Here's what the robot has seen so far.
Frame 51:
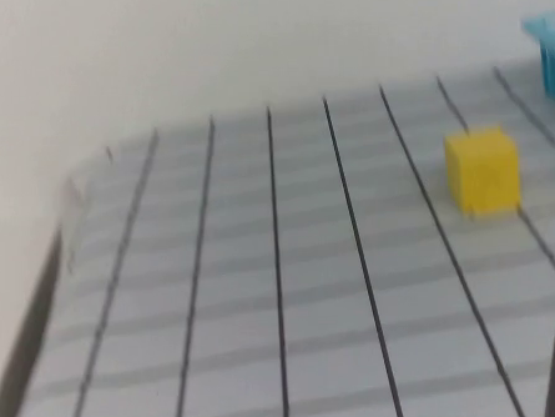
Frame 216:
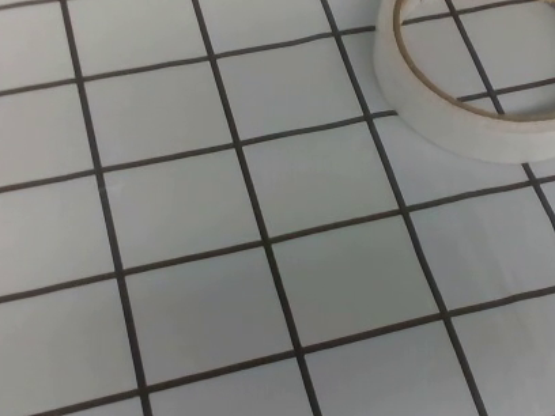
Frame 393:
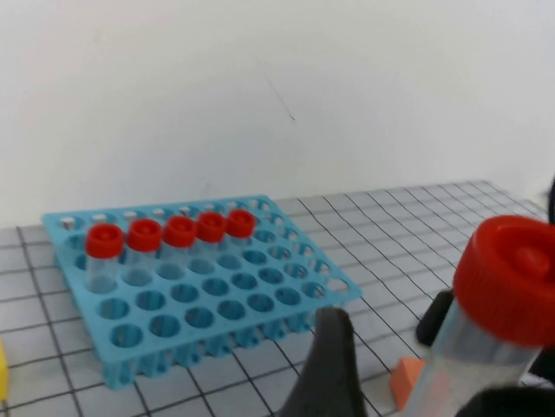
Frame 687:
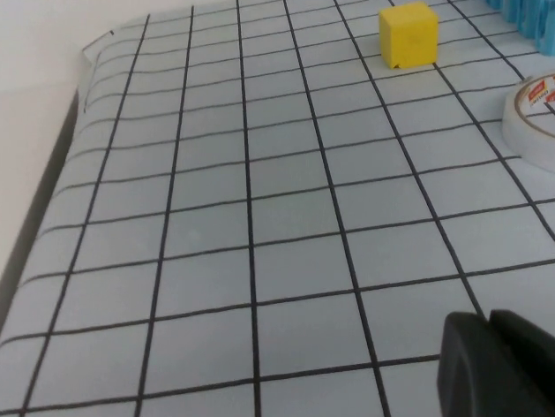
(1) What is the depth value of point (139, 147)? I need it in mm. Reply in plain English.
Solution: Measured from the camera, point (139, 147) is 428 mm away.
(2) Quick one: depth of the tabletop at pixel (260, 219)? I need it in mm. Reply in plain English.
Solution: The camera sees the tabletop at pixel (260, 219) at a depth of 336 mm.
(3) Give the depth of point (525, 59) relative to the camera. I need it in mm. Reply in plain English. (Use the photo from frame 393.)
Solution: The distance between the camera and point (525, 59) comes out to 889 mm.
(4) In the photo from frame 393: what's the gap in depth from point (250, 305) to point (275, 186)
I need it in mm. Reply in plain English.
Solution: From the camera, point (275, 186) is more distant than point (250, 305) by 244 mm.
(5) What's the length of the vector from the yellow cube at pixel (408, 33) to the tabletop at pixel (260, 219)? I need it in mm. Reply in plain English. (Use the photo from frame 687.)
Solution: The 3D distance between the yellow cube at pixel (408, 33) and the tabletop at pixel (260, 219) comes to 223 mm.
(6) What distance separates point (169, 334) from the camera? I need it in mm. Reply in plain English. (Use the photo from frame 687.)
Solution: The depth of point (169, 334) is 270 mm.
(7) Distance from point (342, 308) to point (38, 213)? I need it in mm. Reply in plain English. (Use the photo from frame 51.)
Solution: A straight line from point (38, 213) to point (342, 308) would be 370 mm long.
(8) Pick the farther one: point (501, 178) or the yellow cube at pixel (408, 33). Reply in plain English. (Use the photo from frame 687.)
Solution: When point (501, 178) and the yellow cube at pixel (408, 33) are compared by camera distance, the farther is the yellow cube at pixel (408, 33).
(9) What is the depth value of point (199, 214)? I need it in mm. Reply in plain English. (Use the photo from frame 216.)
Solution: The scene depth at point (199, 214) is 306 mm.
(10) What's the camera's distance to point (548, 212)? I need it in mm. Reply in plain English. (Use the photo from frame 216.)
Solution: The estimated depth of point (548, 212) from the camera is 313 mm.
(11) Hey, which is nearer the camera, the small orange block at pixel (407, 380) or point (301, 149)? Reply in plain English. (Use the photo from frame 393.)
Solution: Between point (301, 149) and the small orange block at pixel (407, 380), the nearer to the camera turns out to be the small orange block at pixel (407, 380).
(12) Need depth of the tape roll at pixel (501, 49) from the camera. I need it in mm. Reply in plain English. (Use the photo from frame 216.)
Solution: In camera coordinates, the tape roll at pixel (501, 49) has a depth of 359 mm.
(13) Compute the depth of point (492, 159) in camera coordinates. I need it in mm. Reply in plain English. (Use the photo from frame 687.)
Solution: The estimated depth of point (492, 159) from the camera is 355 mm.
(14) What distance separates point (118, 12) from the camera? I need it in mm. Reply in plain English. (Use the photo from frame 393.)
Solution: The scene depth at point (118, 12) is 505 mm.
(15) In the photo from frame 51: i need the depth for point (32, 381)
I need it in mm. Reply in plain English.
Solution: Point (32, 381) sits 401 mm from the camera.
